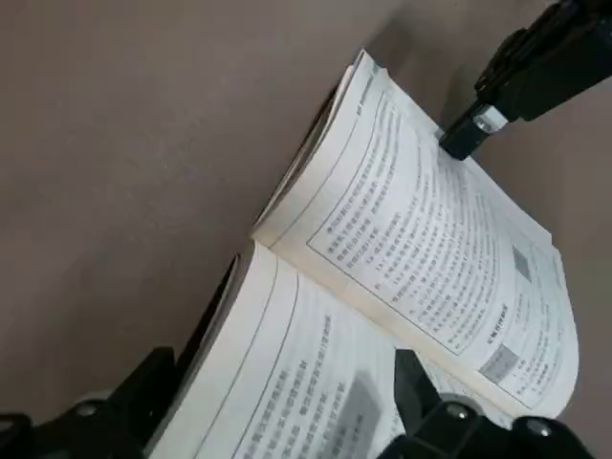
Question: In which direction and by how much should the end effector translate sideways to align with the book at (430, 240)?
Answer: 3.0 in right

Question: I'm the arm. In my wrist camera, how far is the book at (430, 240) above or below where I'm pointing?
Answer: 1.6 in up

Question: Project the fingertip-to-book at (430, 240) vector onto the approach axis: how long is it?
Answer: approximately 2.3 in

